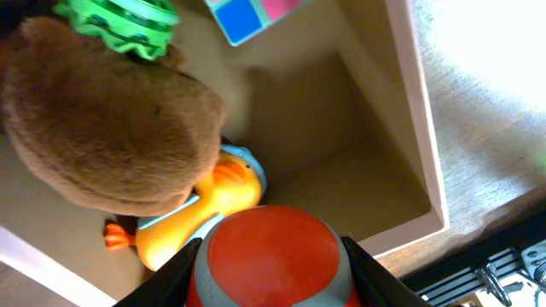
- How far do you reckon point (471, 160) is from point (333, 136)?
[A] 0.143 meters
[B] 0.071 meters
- [A]
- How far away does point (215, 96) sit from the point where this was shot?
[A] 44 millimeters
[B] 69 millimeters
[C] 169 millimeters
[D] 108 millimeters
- [C]
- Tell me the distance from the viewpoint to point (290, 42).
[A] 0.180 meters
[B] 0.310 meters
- [A]
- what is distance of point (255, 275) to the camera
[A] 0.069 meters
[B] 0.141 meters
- [A]
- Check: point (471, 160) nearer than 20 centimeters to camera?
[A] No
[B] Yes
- [A]
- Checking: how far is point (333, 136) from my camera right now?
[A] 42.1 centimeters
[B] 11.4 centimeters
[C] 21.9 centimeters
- [C]
